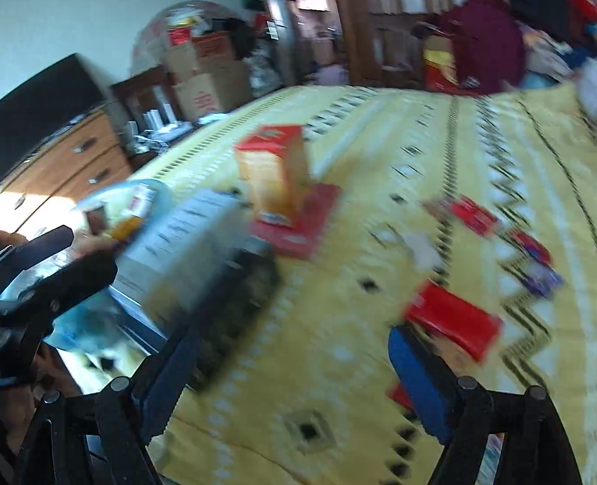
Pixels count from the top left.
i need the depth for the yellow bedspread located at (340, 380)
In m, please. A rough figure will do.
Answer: The camera is 0.25 meters from the yellow bedspread located at (340, 380).
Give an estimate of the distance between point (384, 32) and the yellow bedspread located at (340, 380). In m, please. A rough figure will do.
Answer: ~2.07 meters
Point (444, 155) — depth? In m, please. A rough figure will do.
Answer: Point (444, 155) sits about 0.54 meters away.
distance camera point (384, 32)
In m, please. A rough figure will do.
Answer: Approximately 1.42 meters.
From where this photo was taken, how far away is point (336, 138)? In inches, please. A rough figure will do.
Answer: 27 inches.
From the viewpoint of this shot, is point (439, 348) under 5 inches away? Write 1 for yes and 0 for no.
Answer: 0
